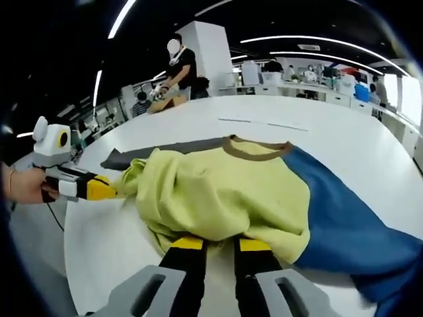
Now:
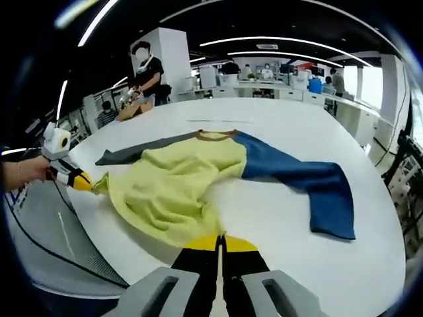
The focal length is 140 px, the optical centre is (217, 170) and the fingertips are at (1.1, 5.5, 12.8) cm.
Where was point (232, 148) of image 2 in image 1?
[285, 181]
